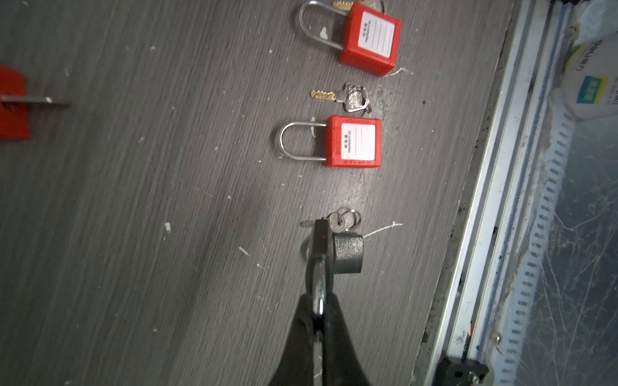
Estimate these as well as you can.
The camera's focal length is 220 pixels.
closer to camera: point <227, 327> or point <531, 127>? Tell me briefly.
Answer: Of point <531, 127> and point <227, 327>, the one nearer the lens is point <227, 327>.
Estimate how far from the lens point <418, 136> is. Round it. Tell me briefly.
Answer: The range from the camera to point <418, 136> is 22 cm.
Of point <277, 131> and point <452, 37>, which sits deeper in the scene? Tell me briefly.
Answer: Of the pair point <277, 131> and point <452, 37>, the one farther out is point <452, 37>.
